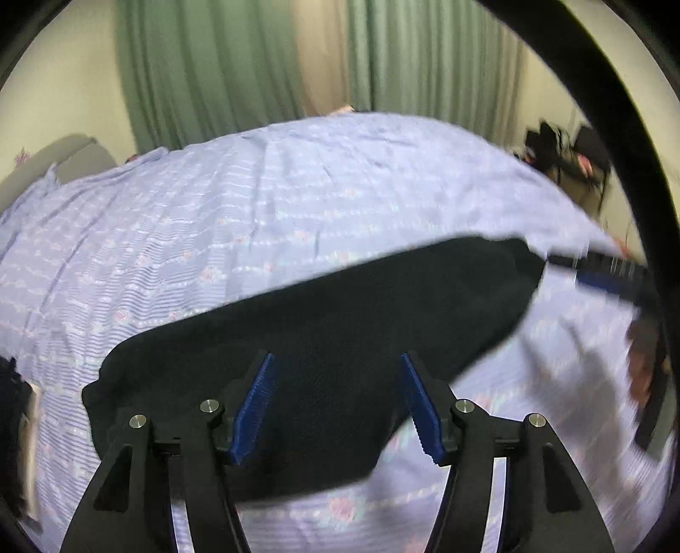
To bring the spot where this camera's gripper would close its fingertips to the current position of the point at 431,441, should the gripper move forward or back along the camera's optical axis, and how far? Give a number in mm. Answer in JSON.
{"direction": "back", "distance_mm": 63}

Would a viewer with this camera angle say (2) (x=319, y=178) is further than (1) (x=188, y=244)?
Yes

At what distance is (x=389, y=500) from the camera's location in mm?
138

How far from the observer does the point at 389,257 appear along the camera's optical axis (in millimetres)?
258

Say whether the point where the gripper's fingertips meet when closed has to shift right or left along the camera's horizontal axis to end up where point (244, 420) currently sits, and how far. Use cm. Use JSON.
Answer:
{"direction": "left", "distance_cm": 2.9}

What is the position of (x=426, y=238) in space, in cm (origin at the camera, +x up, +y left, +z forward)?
(6.7, -11.9, 33.0)

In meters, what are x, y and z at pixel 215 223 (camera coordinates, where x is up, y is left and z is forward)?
(0.101, 0.189, 0.366)

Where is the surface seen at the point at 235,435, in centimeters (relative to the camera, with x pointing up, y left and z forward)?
(-4.3, 3.0, 6.4)

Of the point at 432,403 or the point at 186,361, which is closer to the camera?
the point at 432,403

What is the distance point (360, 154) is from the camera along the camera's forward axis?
1.831ft

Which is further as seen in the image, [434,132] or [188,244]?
[434,132]

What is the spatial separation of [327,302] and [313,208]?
0.668 ft

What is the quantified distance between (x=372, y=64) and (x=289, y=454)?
2.114m

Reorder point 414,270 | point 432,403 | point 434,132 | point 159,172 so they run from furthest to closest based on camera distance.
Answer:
point 434,132 > point 159,172 > point 414,270 > point 432,403

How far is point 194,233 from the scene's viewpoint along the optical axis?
35.7 cm

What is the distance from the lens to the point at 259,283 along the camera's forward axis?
280 mm

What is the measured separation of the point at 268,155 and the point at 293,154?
0.197 ft

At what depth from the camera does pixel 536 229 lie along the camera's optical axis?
0.355 m

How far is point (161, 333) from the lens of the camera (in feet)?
0.663

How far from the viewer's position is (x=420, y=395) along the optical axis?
0.083 meters

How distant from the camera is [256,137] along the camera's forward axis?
0.774 m

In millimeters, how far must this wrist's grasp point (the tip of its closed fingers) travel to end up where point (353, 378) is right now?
64

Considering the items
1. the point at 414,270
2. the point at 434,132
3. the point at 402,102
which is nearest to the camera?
the point at 414,270

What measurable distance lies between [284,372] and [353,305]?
0.268ft

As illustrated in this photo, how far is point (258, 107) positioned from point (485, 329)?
203.1 centimetres

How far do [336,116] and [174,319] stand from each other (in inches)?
43.27

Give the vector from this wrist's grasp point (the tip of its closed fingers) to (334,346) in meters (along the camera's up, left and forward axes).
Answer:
(-0.010, 0.002, 0.071)
